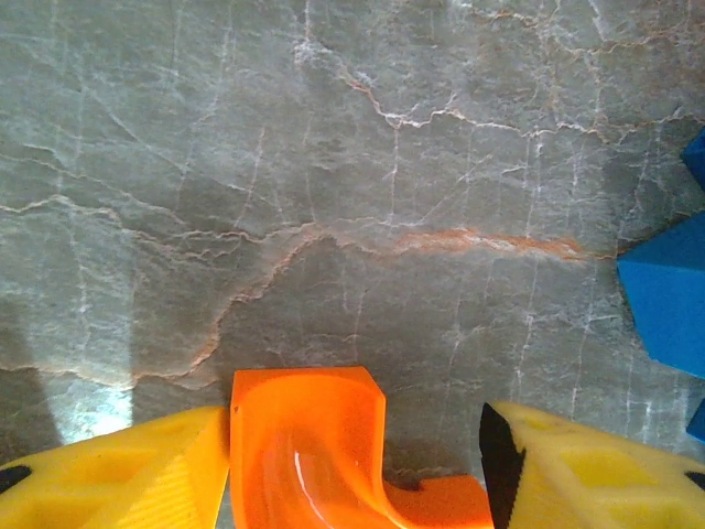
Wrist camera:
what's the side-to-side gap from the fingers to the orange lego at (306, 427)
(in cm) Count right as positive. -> -1.0
